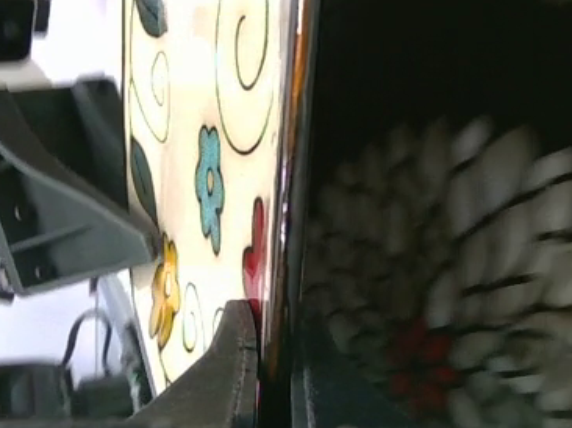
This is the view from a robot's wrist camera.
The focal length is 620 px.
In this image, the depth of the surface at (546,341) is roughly 13.2 cm.
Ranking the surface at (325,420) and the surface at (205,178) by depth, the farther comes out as the surface at (205,178).
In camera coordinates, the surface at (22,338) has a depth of 85.7 cm.
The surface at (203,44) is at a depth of 17.3 cm.
